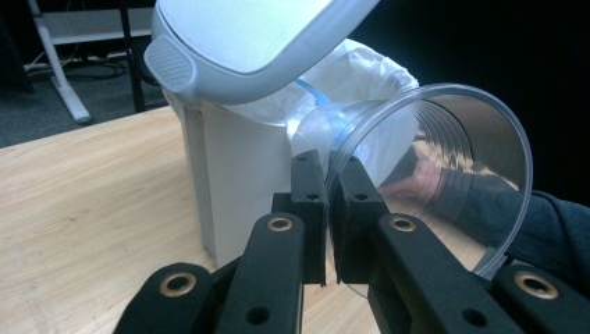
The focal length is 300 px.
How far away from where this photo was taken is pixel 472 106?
0.13 metres

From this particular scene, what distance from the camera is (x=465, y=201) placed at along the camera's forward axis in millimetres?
172

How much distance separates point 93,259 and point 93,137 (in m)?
0.25

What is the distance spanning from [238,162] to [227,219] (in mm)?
76

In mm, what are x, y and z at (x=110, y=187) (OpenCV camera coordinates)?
(-269, 29, 438)

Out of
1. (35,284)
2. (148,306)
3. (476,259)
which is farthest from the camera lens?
(35,284)

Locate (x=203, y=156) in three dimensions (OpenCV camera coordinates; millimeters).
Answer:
(-77, -9, 255)

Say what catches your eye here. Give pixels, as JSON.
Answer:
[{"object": "clear plastic cup", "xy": [430, 167]}]

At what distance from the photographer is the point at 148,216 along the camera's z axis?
0.41 meters

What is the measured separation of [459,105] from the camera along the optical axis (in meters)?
0.14

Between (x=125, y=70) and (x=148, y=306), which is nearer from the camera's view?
(x=148, y=306)

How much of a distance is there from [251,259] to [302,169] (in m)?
0.04

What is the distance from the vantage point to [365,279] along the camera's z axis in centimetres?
8.3

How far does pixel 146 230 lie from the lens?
0.39m

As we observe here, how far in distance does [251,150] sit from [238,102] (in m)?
0.04

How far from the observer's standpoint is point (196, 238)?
396 millimetres

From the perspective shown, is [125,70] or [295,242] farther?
[125,70]

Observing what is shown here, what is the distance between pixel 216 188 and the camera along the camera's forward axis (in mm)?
255
